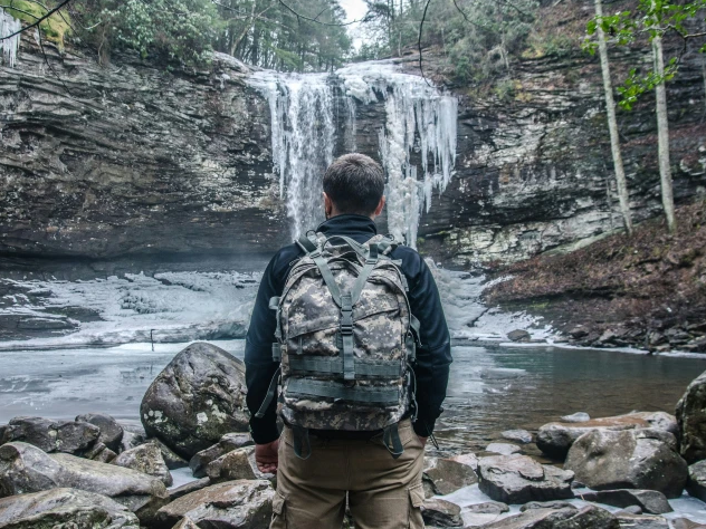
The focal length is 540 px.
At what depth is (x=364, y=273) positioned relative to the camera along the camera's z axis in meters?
1.50

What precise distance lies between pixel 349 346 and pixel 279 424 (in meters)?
0.61

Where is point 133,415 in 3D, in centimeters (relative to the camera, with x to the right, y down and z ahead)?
(-257, 178, 629)

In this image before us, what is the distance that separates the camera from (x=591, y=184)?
1722 cm

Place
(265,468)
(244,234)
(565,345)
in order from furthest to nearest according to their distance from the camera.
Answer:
(244,234), (565,345), (265,468)

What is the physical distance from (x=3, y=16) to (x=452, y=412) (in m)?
13.5

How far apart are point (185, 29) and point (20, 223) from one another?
7069 mm

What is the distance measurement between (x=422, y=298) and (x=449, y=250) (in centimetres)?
1804

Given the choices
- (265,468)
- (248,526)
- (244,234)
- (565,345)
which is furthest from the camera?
(244,234)

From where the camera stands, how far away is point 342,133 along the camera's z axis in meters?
18.1

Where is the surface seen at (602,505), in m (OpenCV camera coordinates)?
(1.55, 1.49, 3.31)

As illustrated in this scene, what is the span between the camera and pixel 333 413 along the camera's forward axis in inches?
56.3

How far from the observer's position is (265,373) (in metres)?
1.66

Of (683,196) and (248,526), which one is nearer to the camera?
(248,526)

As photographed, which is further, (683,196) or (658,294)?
(683,196)

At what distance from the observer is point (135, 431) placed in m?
5.11

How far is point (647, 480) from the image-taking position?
3.42m

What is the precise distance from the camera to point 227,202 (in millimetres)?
17706

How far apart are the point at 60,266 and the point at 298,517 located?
1678cm

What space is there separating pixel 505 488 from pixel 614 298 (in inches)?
443

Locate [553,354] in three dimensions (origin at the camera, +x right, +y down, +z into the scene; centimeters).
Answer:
(413, 185, 1102)

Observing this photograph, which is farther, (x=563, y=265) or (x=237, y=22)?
(x=237, y=22)

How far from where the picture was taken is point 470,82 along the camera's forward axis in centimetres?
1801
